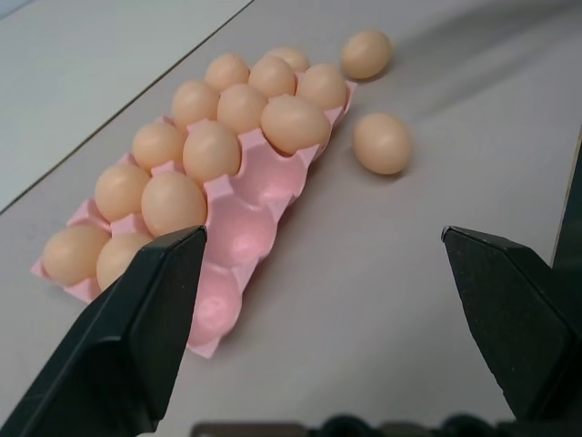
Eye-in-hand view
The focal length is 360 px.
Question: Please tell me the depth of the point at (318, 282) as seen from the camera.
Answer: 21 centimetres

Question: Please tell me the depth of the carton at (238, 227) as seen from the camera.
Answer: 22 centimetres

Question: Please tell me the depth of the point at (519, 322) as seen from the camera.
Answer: 7 centimetres

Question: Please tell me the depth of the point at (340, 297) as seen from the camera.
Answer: 20 centimetres

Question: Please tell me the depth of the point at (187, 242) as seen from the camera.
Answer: 8 centimetres

